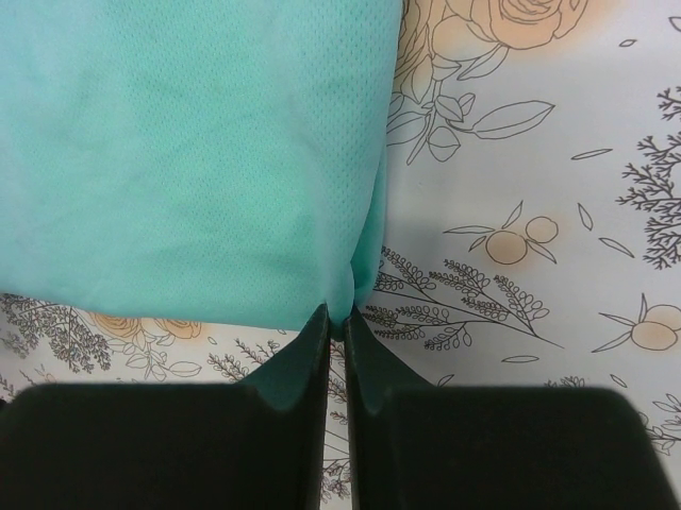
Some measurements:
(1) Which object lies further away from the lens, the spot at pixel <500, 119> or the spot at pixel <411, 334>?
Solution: The spot at pixel <411, 334>.
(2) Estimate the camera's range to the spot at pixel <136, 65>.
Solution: 13.1cm.
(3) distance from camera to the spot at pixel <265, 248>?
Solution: 13.9cm.
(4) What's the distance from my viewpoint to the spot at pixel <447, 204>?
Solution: 12.6cm.
